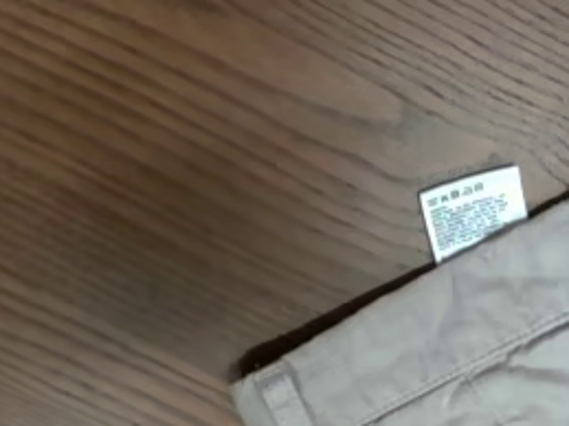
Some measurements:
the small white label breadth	2 cm.
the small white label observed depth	26 cm.
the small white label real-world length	4 cm.
